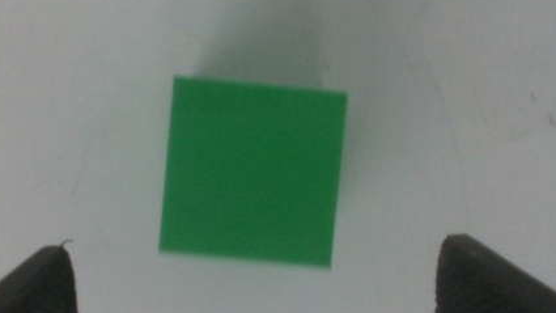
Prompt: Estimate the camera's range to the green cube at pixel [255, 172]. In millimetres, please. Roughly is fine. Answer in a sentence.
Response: The depth at the green cube at pixel [255, 172] is 171 mm.

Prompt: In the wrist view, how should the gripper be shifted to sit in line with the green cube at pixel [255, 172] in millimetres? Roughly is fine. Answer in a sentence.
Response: In the wrist camera view, aligning the jaws with the green cube at pixel [255, 172] takes a move of 2 mm to the right and 0 mm up.

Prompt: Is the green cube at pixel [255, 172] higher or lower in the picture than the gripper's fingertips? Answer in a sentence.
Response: In the picture, the green cube at pixel [255, 172] appears higher than the gripper's fingertips.

